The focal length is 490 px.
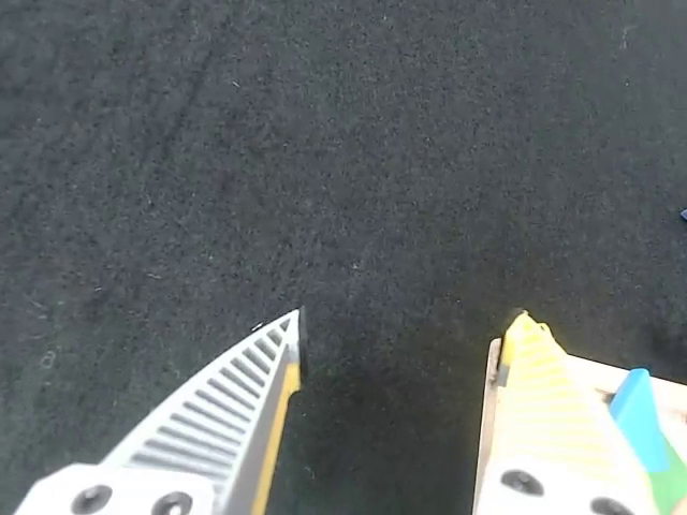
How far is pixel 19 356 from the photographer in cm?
14.8

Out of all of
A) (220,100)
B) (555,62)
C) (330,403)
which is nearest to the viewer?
(330,403)

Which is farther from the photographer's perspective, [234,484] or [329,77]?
[329,77]

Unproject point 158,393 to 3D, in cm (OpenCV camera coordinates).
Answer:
(-5.4, 4.4, 15.3)

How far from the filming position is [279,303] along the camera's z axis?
169 millimetres

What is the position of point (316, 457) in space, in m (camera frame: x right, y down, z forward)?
(-0.005, 0.067, 0.158)

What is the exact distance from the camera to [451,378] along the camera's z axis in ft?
0.574

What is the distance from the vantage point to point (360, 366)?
0.169 meters

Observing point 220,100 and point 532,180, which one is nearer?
point 220,100

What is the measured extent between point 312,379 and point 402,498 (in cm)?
4.8

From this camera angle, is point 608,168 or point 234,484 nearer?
point 234,484

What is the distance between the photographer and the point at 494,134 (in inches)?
8.24

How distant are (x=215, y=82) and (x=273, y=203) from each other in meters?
0.053

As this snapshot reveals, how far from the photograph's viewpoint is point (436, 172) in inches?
7.79

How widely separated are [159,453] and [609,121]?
23.1cm

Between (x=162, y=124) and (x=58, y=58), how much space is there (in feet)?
0.144

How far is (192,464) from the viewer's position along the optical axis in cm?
8.0

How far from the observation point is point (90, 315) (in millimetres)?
155

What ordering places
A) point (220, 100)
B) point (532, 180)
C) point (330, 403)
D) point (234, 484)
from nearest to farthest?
point (234, 484), point (330, 403), point (220, 100), point (532, 180)

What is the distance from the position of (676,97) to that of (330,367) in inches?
8.57

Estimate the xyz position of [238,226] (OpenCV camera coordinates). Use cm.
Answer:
(-3.3, -0.9, 17.4)

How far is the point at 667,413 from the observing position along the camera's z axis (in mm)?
184

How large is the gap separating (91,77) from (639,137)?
0.768ft
